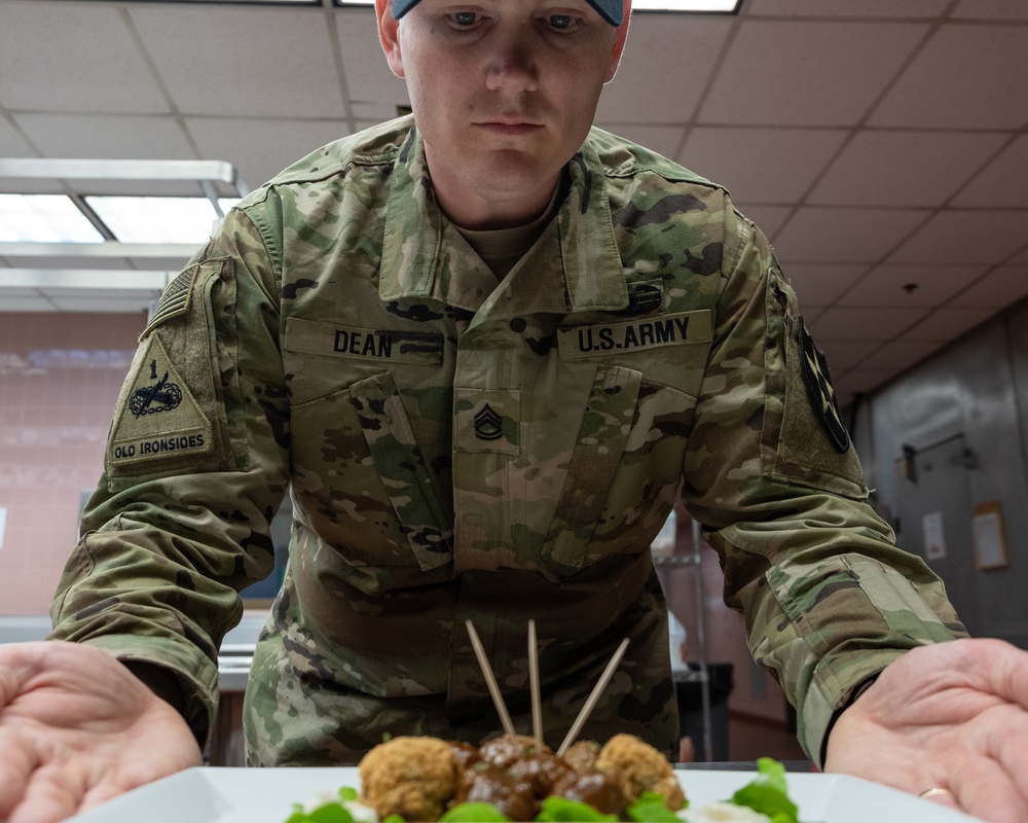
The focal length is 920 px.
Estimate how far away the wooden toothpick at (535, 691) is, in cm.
67.2
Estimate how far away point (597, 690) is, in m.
0.666
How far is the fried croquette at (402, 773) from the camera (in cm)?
59.3
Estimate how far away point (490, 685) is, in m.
0.673
